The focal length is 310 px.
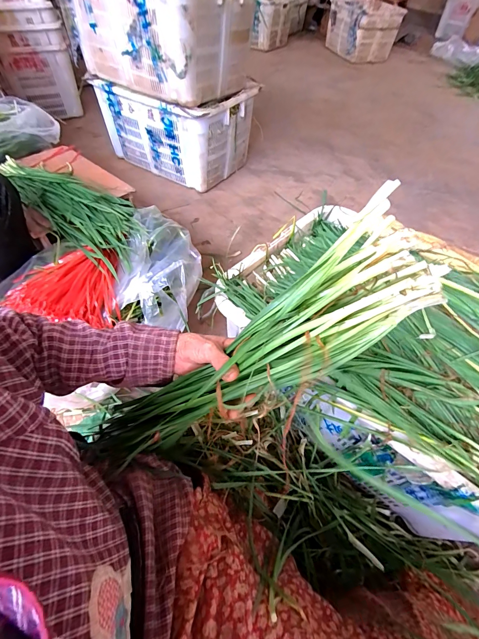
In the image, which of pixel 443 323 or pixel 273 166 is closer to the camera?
pixel 443 323

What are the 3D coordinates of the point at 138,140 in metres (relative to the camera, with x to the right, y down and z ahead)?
(-0.468, -0.827, 1.410)

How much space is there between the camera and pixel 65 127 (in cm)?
177.5

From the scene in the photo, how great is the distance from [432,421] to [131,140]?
5.259 feet

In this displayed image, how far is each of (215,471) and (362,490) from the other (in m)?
0.42

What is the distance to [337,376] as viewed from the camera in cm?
48.9

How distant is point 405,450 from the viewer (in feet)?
1.48

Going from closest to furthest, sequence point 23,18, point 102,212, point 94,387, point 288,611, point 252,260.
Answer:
1. point 288,611
2. point 252,260
3. point 94,387
4. point 102,212
5. point 23,18

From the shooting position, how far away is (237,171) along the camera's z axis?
1615 millimetres

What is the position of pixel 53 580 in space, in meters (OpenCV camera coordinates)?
(-0.120, 0.168, 0.197)

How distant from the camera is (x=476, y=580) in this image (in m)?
0.66

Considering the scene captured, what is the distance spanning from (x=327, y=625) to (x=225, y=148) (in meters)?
1.55

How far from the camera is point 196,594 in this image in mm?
335

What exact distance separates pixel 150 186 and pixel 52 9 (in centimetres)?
82.6

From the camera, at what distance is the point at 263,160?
171.4 centimetres

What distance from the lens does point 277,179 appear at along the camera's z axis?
1.62m

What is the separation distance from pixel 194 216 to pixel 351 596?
1.33 meters

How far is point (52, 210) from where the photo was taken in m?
0.85

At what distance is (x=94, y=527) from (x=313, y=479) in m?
0.46

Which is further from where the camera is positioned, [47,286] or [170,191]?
[170,191]

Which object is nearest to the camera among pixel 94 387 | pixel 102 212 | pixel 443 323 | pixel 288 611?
pixel 288 611

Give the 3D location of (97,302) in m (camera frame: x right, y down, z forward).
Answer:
(-0.356, -0.042, 0.768)

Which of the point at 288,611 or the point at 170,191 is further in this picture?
the point at 170,191
